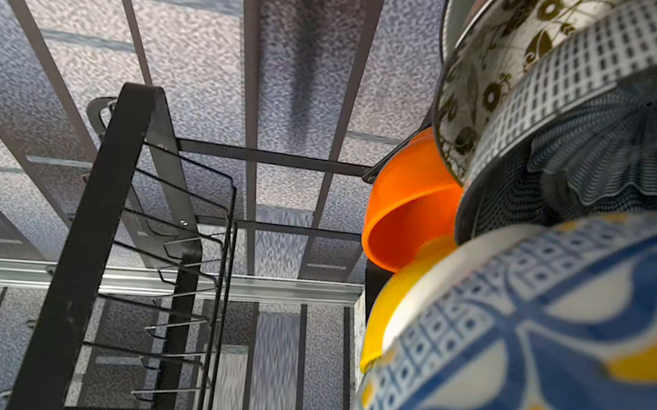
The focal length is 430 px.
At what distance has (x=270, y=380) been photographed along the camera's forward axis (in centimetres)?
76.9

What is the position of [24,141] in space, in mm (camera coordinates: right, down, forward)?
(-338, -66, 493)

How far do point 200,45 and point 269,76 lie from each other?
0.063 meters

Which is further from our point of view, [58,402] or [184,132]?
[184,132]

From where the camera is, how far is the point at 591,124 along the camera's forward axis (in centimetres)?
13.8

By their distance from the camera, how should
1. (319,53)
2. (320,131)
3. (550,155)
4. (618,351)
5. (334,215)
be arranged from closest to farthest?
(618,351)
(550,155)
(319,53)
(320,131)
(334,215)

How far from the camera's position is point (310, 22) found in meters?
0.345

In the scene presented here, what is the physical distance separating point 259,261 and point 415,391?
70.8 centimetres

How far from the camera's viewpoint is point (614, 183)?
0.484 feet

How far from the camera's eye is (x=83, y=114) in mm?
452

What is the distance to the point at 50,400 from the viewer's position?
0.518 feet

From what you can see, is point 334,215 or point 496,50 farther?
point 334,215

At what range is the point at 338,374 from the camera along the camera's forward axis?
0.792m

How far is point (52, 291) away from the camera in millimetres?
177

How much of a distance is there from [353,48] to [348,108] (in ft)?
0.232

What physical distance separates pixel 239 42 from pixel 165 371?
0.853ft

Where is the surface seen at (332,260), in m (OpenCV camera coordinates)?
(0.011, 0.091, 0.751)

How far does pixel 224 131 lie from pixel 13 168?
0.282 meters

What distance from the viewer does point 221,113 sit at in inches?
17.47

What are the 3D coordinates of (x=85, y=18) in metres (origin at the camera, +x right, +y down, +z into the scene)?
(-0.196, -0.141, 0.354)

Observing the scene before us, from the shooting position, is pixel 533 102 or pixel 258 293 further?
pixel 258 293

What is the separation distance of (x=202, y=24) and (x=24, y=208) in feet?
1.455

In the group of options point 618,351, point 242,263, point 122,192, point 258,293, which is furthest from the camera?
point 258,293
